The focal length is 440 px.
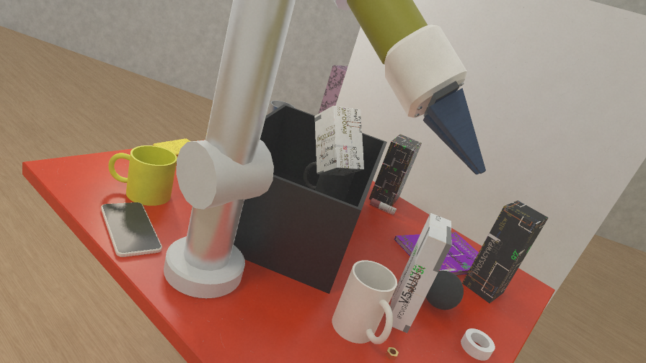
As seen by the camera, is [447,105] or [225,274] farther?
[225,274]

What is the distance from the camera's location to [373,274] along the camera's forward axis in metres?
0.69

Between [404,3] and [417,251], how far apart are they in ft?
1.38

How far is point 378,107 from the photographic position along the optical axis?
1.46 metres

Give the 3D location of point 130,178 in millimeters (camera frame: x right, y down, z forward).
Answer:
(-352, -5, 808)

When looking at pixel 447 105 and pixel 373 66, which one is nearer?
pixel 447 105

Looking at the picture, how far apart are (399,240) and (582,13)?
71.4 centimetres

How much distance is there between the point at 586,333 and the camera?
2.42 meters

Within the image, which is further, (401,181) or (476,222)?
(476,222)

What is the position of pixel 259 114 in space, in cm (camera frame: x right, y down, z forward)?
(-8.1, -8.7, 56.8)

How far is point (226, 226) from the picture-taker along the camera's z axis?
0.63 meters

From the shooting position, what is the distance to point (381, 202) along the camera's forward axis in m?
1.09

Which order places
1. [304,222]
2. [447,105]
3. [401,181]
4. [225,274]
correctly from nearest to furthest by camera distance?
[447,105] → [225,274] → [304,222] → [401,181]

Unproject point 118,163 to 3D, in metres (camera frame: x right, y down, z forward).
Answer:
(-0.429, -0.039, 0.926)

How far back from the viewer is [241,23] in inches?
20.04

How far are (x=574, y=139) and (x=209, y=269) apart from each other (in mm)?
964

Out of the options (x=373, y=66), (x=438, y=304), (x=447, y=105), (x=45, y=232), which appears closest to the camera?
(x=447, y=105)

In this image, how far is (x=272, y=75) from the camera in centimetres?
55.1

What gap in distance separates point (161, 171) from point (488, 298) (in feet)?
2.19

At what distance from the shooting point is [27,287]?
1.62 meters

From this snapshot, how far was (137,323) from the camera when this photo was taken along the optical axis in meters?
1.62

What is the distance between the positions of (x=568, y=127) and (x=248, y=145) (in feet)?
3.00

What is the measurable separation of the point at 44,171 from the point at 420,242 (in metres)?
0.70
